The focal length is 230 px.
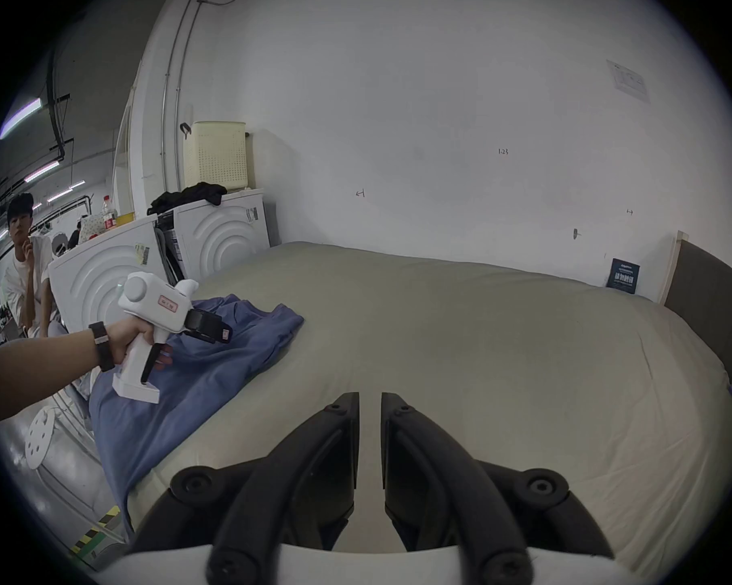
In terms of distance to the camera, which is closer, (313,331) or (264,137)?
(313,331)

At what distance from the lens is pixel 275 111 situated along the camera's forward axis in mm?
1044

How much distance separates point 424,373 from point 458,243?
72.7 centimetres

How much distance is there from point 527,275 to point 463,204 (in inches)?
14.98

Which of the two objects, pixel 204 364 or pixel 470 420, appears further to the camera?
pixel 204 364

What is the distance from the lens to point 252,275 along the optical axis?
31.71 inches

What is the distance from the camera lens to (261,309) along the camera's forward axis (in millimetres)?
570

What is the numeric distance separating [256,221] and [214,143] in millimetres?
580

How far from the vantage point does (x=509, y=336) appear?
1.349ft

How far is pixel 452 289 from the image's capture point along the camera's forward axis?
62.7cm

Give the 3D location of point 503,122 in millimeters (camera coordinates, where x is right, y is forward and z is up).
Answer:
(524, 619, 662)

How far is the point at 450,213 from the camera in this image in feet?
2.905

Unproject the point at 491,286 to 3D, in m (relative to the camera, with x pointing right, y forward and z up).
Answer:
(0.383, 0.636, 0.019)

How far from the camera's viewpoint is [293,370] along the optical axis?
374mm

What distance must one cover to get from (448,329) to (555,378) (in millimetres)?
238

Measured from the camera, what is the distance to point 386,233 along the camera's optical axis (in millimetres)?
1064

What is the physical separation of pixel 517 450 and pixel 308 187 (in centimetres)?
134.7

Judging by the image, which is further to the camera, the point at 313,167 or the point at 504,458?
the point at 313,167

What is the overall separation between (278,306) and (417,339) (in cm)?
35.5

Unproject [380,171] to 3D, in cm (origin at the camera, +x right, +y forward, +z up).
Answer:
(6.1, 95.4, 55.1)

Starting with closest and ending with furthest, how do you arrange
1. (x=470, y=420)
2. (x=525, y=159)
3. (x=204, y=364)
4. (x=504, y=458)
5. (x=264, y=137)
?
(x=504, y=458) < (x=470, y=420) < (x=204, y=364) < (x=525, y=159) < (x=264, y=137)

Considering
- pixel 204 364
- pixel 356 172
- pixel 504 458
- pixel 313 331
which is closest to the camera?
pixel 504 458

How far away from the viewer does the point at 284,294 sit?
0.647 metres
